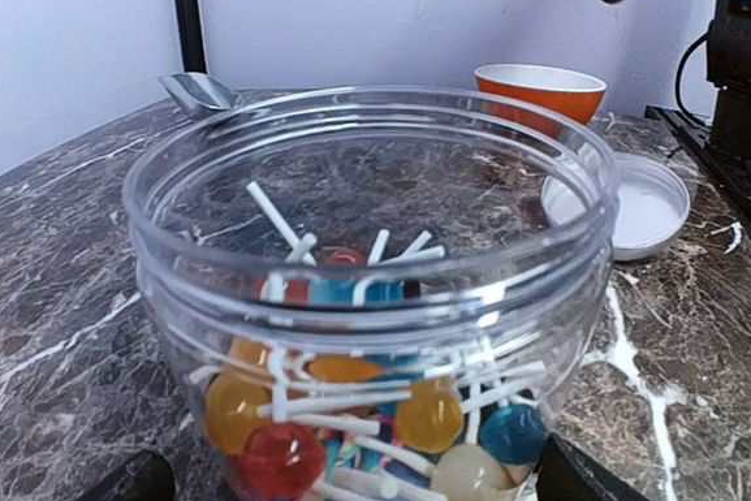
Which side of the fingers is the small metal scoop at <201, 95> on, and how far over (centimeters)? The left-right offset of the small metal scoop at <201, 95> with respect to the end effector is 15.2 centimeters left.
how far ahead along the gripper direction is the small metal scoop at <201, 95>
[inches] Along the gripper's pointing direction, the small metal scoop at <201, 95> lies ahead of the fingertips by 15.3 inches.
